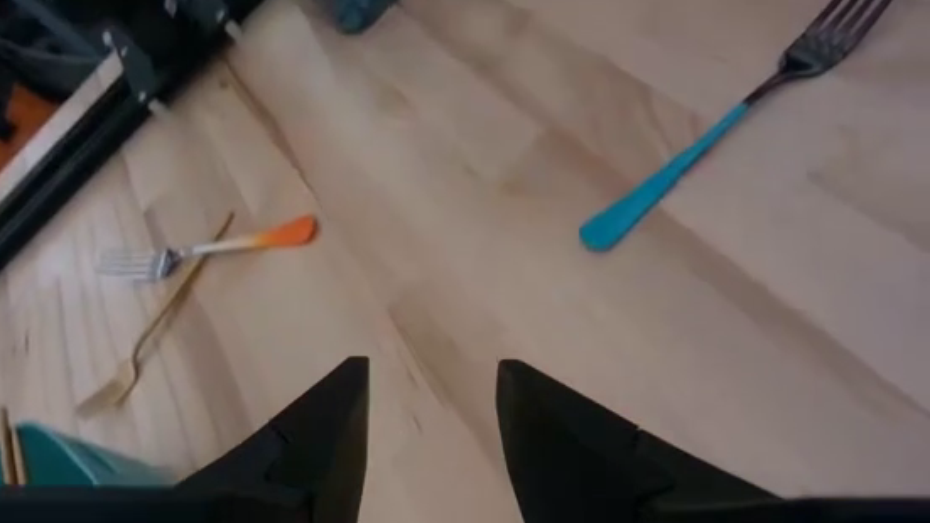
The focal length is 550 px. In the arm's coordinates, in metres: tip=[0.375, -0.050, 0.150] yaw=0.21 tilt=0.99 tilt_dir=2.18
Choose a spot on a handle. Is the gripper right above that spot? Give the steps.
Handle: at (610, 226)
Spot straight below the gripper: (613, 500)
Gap right in the image ≈ 0.025 m
Gap up in the image ≈ 0.123 m
Image right, in the arm's axes = (cos(yaw), sin(yaw)) = (cos(0.21), sin(0.21)) = (0.978, 0.208)
Image up, in the arm's axes = (-sin(yaw), cos(yaw)) = (-0.208, 0.978)
Move = gap right × image right + gap up × image up = 0.025 × (0.978, 0.208) + 0.123 × (-0.208, 0.978) = (-0.001, 0.125) m
New position = tip + move = (0.375, -0.050) + (-0.001, 0.125) = (0.374, 0.075) m
Distance to move = √((-0.001)² + 0.125²) = 0.125 m
Lined up (within 0.02 m)? 0.125 ≥ 0.02, so no
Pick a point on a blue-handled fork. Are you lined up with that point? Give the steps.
Blue-handled fork: at (834, 34)
Spot straight below the gripper: (613, 500)
Gap right in the image ≈ 0.139 m
Gap up in the image ≈ 0.186 m
Image right, in the arm's axes = (cos(yaw), sin(yaw)) = (cos(0.21), sin(0.21)) = (0.978, 0.208)
Image up, in the arm's axes = (-sin(yaw), cos(yaw)) = (-0.208, 0.978)
Move = gap right × image right + gap up × image up = 0.139 × (0.978, 0.208) + 0.186 × (-0.208, 0.978) = (0.097, 0.211) m
New position = tip + move = (0.375, -0.050) + (0.097, 0.211) = (0.472, 0.161) m
Distance to move = √(0.097² + 0.211²) = 0.232 m
Lined up (within 0.02 m)? 0.232 ≥ 0.02, so no
